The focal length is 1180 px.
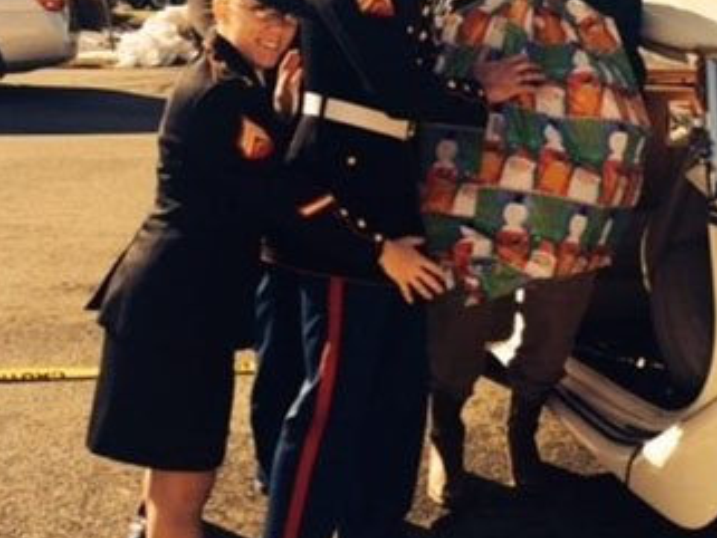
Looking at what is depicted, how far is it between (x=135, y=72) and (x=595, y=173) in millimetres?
13123

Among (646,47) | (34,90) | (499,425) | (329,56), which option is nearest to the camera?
(329,56)

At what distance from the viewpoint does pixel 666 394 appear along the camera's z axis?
13.4ft

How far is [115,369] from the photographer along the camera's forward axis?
2.98 m

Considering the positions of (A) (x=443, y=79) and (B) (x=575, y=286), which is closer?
(A) (x=443, y=79)

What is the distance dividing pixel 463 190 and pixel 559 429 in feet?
5.78

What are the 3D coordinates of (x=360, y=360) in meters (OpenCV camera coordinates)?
(0.01, 0.25, 3.25)

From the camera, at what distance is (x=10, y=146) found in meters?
10.6

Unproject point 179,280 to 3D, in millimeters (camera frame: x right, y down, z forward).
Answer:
(-426, 25, 2911)

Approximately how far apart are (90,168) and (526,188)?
271 inches

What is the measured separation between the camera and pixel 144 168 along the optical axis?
9.77 meters

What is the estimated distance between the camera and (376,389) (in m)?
3.51

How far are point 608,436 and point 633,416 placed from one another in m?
0.11

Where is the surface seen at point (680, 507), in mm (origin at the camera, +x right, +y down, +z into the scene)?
(934, 696, 3372)

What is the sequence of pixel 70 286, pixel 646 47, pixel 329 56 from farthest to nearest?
1. pixel 70 286
2. pixel 646 47
3. pixel 329 56

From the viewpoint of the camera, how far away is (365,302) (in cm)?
321

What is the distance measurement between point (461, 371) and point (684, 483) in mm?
874

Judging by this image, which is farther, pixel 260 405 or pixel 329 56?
pixel 260 405

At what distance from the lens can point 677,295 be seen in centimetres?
390

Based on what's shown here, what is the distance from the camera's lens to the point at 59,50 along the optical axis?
1324 centimetres

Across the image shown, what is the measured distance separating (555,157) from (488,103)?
0.29 meters

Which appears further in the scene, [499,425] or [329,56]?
[499,425]

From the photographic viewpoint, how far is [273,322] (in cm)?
385
